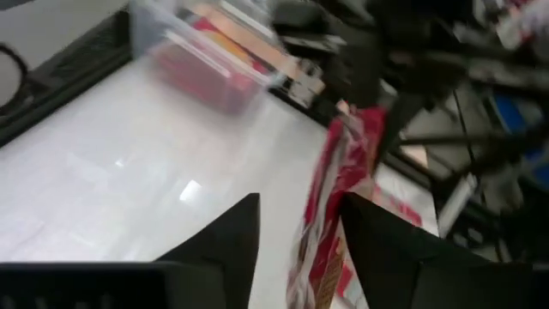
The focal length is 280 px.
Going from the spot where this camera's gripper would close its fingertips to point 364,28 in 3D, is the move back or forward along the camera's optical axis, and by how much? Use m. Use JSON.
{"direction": "forward", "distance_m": 0.066}

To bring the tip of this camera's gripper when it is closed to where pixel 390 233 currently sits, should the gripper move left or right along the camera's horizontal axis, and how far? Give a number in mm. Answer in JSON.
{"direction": "right", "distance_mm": 19}

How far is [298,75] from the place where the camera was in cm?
68.0

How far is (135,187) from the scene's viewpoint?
14.77 inches

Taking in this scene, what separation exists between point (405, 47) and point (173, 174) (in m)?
0.346

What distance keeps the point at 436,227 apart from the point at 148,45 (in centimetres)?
68.7

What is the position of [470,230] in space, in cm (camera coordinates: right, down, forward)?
(51.4, 19.3, 72.9)

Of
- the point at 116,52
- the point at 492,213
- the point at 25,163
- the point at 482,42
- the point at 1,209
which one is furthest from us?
the point at 492,213

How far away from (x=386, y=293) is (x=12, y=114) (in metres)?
0.458

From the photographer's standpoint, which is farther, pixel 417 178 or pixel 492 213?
pixel 492 213

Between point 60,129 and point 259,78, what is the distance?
278 mm

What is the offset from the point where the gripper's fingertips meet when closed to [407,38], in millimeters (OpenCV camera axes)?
(70, -92, 59)

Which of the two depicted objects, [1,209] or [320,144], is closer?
[1,209]

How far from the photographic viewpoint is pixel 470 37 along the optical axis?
0.521 feet

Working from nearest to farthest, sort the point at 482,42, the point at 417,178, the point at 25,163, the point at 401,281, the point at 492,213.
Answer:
the point at 401,281, the point at 482,42, the point at 25,163, the point at 417,178, the point at 492,213

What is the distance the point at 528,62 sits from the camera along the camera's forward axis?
0.154 metres

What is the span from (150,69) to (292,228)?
0.376 m

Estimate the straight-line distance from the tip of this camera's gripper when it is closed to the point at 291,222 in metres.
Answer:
0.359

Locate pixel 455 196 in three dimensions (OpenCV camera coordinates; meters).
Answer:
(0.413, 0.091, 0.638)

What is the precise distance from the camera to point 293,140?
0.573 metres

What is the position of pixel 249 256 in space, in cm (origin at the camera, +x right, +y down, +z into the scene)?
(-0.8, 2.8, 8.0)

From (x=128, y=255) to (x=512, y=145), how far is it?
2.315ft

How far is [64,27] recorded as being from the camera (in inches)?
57.44

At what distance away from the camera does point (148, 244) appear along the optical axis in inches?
13.54

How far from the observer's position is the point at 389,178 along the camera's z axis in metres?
0.646

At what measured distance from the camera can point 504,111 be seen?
9.355 feet
